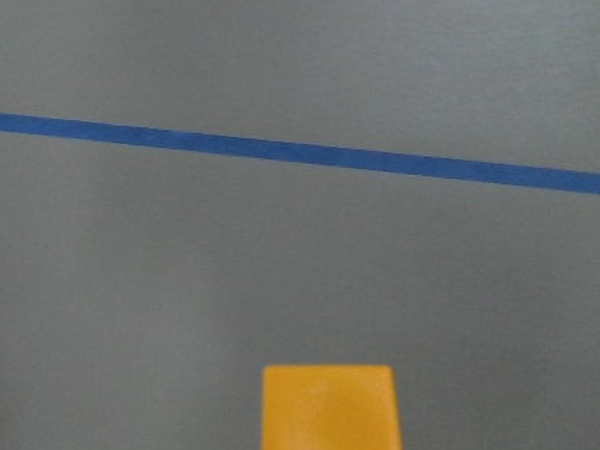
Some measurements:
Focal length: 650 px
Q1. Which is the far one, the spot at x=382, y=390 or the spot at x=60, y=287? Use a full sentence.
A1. From the camera's viewpoint, the farther of the spot at x=382, y=390 and the spot at x=60, y=287 is the spot at x=60, y=287.

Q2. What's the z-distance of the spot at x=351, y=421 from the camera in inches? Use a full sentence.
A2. The spot at x=351, y=421 appears at a camera distance of 6.0 in.

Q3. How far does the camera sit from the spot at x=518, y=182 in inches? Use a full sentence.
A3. Seen from the camera, the spot at x=518, y=182 lies at a depth of 12.9 in.

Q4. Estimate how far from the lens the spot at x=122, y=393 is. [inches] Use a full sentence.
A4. The distance from the camera to the spot at x=122, y=393 comes out to 13.0 in.

